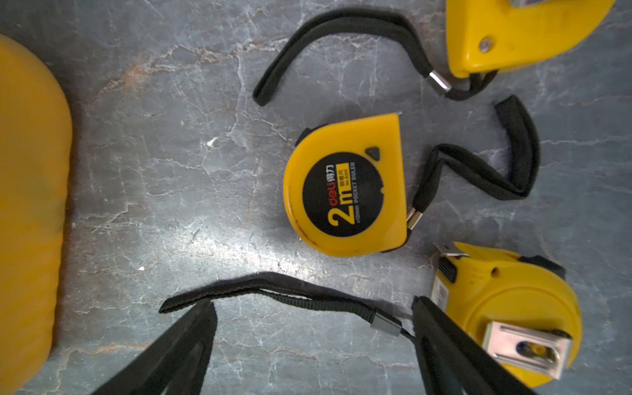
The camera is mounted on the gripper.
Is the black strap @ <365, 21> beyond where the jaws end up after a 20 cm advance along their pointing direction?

no

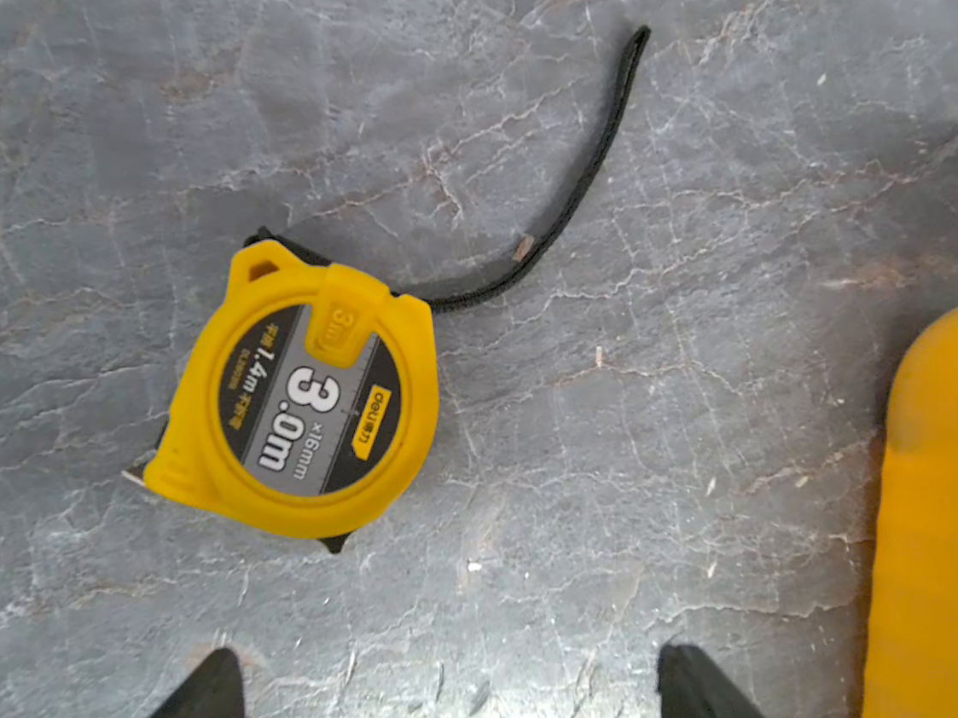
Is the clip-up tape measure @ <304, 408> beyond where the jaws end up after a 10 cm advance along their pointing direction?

no

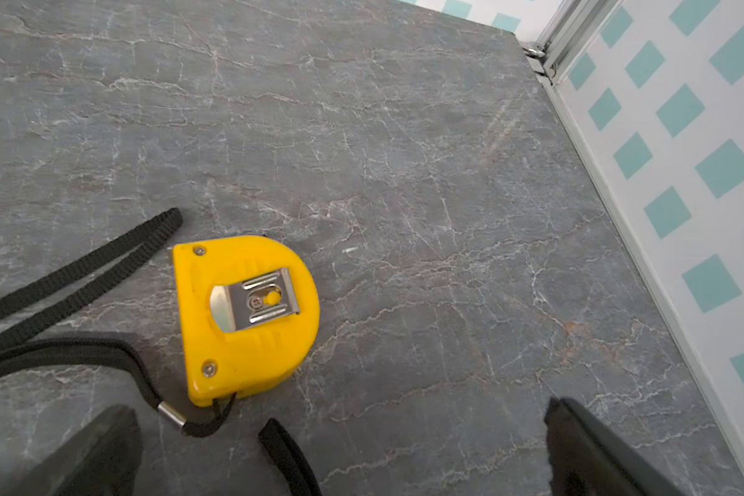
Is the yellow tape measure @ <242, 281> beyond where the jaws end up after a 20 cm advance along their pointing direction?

no

